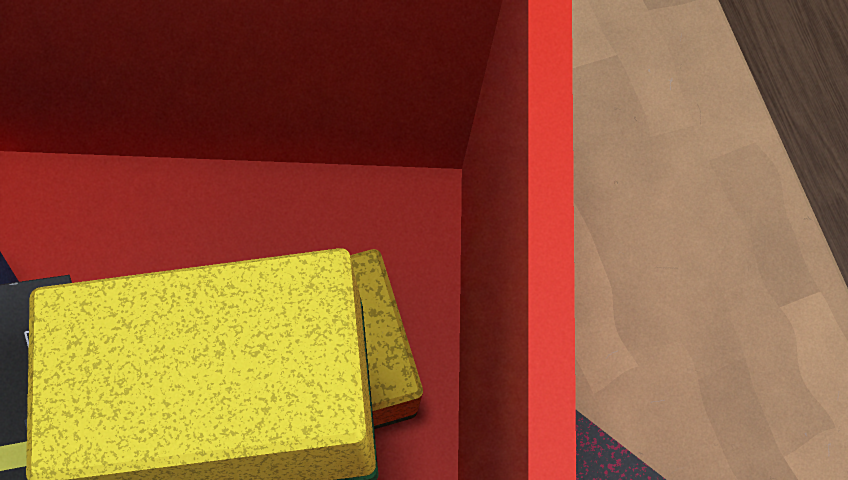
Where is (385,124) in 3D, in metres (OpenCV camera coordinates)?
(-0.014, -0.042, 0.607)

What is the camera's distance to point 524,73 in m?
0.437

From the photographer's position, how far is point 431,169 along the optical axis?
2.130ft

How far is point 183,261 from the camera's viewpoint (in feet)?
2.073

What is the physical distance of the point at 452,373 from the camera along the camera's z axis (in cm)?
62.5

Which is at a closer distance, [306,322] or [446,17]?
[306,322]

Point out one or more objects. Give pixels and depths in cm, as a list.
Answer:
- sponge [203, 374]: 43.7 cm

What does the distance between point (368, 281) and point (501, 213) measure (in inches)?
4.66

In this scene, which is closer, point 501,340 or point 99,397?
point 99,397

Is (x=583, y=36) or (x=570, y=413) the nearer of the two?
(x=570, y=413)

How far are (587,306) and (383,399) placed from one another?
0.334ft

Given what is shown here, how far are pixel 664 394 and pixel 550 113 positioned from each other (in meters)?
0.233

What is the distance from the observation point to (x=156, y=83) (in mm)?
574

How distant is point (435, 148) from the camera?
629 mm

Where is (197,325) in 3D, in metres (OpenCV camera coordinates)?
(-0.061, 0.023, 0.444)

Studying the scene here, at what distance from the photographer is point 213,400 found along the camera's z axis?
17.03 inches

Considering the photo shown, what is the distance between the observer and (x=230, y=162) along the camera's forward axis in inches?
25.40

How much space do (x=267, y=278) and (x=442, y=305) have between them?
191 millimetres
